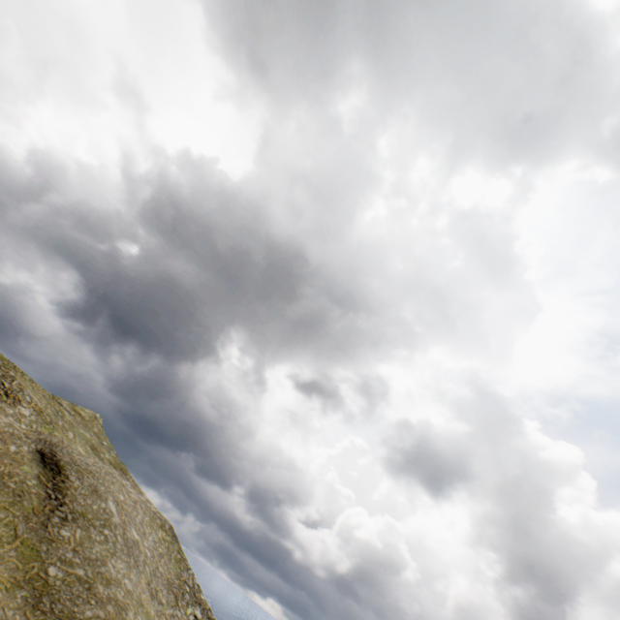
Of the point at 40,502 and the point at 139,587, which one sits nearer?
the point at 40,502

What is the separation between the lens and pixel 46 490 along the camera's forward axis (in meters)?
25.2

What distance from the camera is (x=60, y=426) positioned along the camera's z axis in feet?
128

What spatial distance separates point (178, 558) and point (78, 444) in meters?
19.7

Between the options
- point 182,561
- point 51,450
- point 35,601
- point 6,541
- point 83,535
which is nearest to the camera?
point 35,601

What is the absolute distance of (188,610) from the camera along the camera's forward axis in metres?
34.7

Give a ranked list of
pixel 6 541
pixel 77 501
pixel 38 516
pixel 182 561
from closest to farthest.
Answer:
1. pixel 6 541
2. pixel 38 516
3. pixel 77 501
4. pixel 182 561

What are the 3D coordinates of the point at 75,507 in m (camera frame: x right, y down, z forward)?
(-19.85, 16.65, 26.19)

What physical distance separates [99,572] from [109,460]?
32973 millimetres

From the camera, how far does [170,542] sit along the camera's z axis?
4188 cm

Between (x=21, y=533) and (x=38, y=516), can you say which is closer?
(x=21, y=533)

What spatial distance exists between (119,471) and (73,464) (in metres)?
23.6

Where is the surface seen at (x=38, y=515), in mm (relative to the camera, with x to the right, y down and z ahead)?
(-19599, 14848, 22359)

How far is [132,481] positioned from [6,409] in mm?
26617

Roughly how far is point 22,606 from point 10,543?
4.33 m

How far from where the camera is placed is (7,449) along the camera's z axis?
25.7 meters

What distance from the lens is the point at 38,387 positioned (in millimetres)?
42562

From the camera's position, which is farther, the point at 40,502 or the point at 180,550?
the point at 180,550

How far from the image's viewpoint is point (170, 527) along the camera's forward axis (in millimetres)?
44594

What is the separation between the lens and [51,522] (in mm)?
22703

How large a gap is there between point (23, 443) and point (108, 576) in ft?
48.0

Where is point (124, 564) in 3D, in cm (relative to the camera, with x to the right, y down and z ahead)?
(-1564, 2144, 2614)

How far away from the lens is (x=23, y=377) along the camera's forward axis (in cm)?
4034
